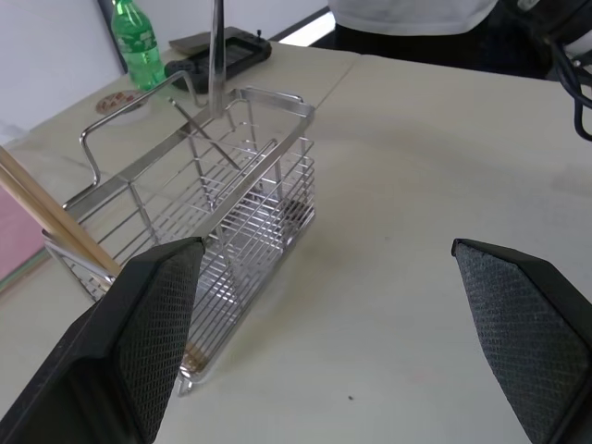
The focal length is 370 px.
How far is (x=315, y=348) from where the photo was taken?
0.294m

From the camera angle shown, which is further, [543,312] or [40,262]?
[40,262]

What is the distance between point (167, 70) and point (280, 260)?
44.4 centimetres

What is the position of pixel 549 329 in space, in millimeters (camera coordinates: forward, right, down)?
(64, 45, 19)

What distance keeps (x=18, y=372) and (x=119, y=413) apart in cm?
32.0

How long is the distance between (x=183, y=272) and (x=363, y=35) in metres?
0.880

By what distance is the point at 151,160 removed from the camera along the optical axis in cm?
26.8

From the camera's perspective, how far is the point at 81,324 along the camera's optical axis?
0.064 metres

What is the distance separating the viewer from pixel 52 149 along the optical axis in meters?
0.515

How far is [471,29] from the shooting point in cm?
74.5

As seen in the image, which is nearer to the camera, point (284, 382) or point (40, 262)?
point (284, 382)

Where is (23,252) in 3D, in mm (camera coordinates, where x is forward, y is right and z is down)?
(382, -283, 30)

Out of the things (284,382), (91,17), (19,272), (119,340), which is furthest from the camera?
(91,17)

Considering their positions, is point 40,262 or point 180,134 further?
point 40,262

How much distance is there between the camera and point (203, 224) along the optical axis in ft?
0.691

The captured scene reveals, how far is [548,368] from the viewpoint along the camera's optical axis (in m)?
0.065

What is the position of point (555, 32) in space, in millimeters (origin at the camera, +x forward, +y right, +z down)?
(283, 203, -149)

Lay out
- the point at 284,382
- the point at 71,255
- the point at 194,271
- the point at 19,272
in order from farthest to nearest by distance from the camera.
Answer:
the point at 19,272 > the point at 284,382 > the point at 71,255 > the point at 194,271

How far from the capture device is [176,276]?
8.2 cm

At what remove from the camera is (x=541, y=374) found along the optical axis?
0.067 m

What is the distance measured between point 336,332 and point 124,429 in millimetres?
255

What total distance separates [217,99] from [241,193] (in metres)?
0.103
